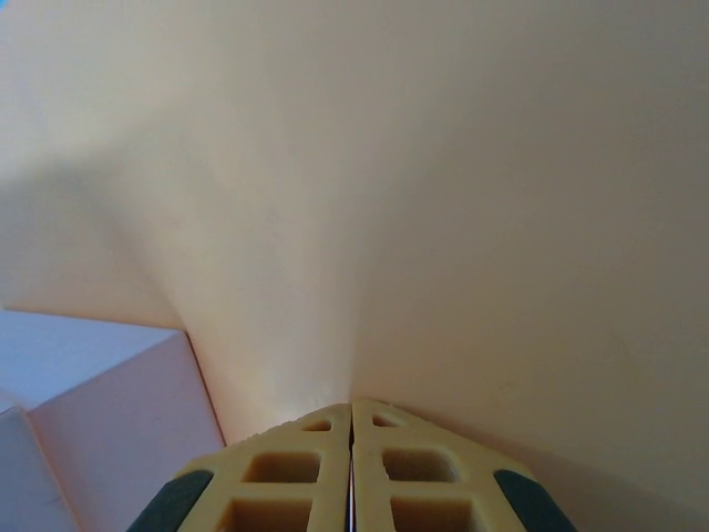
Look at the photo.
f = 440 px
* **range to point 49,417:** 0.092 meters
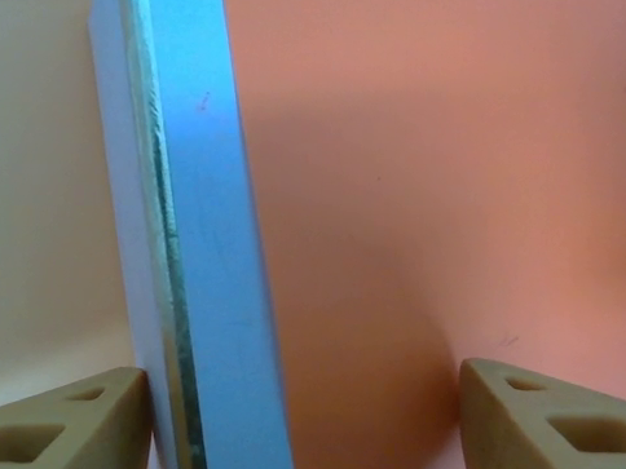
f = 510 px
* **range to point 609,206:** 0.111 meters
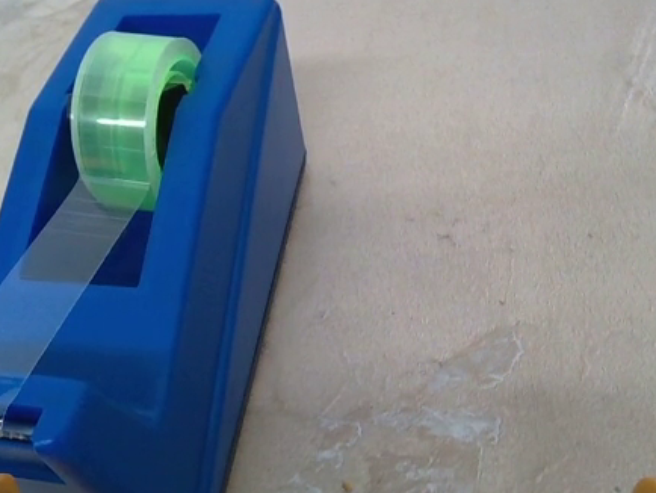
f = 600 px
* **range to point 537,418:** 0.158 meters
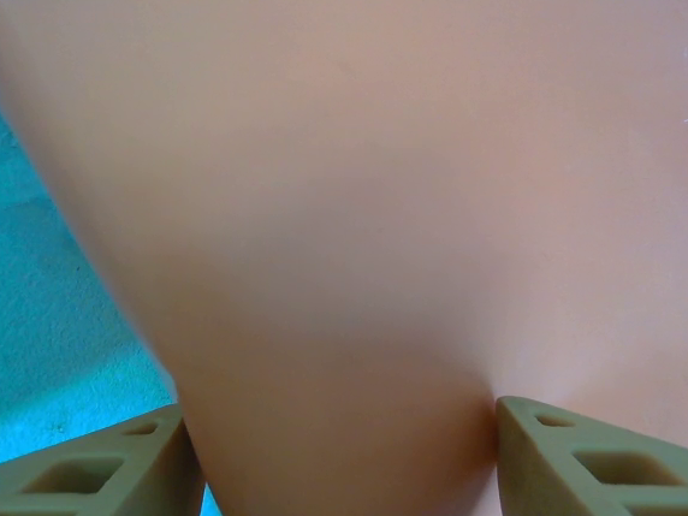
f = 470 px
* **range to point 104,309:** 0.117 meters
